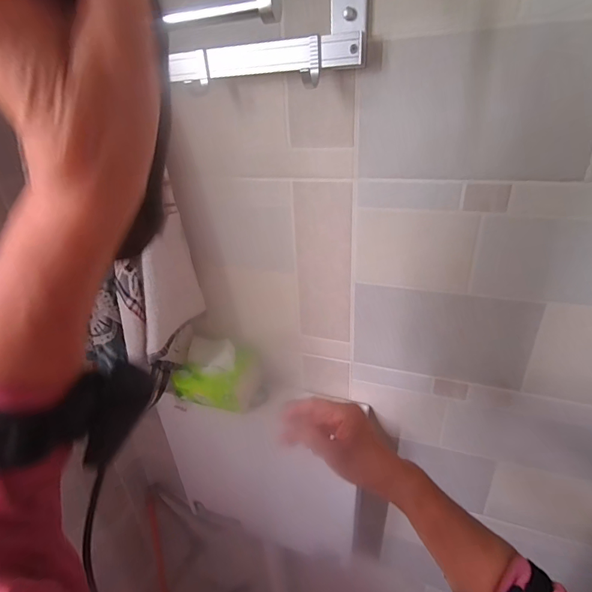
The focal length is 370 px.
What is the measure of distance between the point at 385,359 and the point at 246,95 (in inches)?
17.20

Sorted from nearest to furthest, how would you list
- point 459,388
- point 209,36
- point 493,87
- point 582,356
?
1. point 493,87
2. point 209,36
3. point 582,356
4. point 459,388

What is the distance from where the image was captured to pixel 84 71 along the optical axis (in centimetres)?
12.7

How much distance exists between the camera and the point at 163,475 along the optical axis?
1120 millimetres

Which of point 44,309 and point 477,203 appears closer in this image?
point 44,309

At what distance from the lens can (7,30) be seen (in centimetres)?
11.7

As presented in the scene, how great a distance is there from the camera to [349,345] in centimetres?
61.6

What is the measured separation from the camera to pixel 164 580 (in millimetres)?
1119

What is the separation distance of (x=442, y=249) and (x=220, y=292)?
1.216ft

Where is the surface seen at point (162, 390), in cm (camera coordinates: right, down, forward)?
(-24.7, 17.5, 68.6)

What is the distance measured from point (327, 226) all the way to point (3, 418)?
43.7 cm

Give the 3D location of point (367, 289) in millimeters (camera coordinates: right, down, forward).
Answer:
(107, -9, 558)

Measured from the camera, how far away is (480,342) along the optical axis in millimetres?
538

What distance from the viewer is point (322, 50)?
408 millimetres

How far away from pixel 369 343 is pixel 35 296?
0.499 meters

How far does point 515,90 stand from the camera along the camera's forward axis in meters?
0.388

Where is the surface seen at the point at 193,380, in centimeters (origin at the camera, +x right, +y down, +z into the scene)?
(-18.1, 14.9, 65.1)

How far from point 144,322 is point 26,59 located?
48.9 centimetres

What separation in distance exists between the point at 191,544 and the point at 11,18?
140.7 cm

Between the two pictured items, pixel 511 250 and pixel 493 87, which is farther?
pixel 511 250

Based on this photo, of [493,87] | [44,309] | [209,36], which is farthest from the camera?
[209,36]

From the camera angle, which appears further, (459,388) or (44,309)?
(459,388)

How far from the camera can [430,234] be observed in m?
0.482
